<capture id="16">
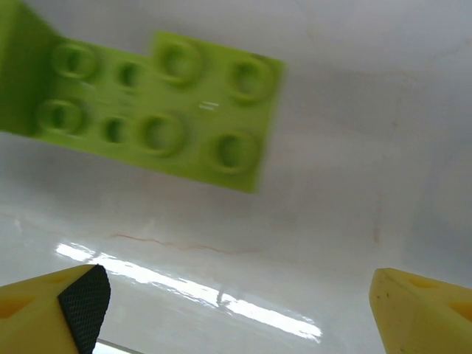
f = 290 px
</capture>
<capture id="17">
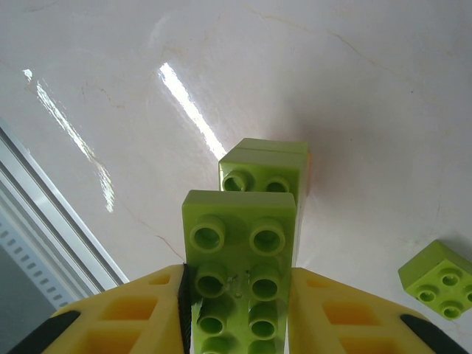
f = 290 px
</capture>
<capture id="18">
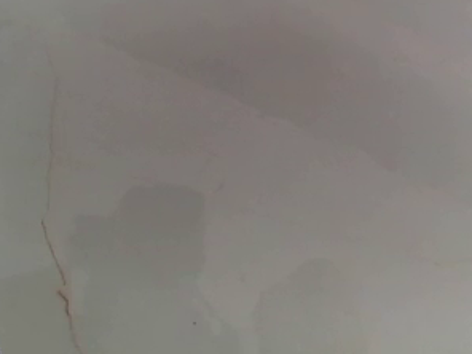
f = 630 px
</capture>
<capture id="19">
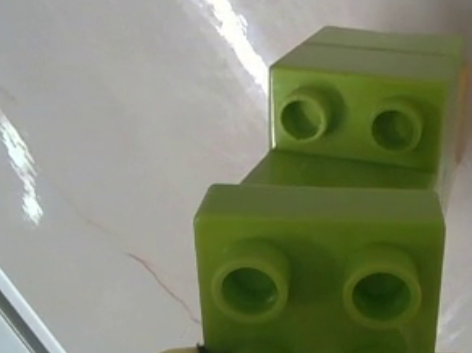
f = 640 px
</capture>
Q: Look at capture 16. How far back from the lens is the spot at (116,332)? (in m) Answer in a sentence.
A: It's roughly 0.185m from the lens.
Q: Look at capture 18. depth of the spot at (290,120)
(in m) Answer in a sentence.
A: I'd estimate 0.165m.
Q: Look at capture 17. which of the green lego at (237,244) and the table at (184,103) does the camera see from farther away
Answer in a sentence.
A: The table is the more distant one.
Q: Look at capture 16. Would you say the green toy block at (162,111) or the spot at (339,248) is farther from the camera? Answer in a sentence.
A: My answer is the spot at (339,248).
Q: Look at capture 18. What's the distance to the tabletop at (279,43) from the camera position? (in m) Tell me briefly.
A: Depth: 0.166m.
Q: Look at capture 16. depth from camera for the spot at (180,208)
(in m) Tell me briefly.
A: Somewhere near 0.187m.
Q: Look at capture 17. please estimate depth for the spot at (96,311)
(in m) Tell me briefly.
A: Roughly 0.064m.
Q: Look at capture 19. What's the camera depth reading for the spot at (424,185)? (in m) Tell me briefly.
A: Roughly 0.103m.
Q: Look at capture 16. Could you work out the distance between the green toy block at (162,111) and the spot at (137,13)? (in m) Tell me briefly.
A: Just about 0.148m.
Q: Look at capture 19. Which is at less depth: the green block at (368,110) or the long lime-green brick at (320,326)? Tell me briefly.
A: Going with the long lime-green brick.
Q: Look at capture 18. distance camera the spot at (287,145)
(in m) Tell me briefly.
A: About 0.164m from the camera.
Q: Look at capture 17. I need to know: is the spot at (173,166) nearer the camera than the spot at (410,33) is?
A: no
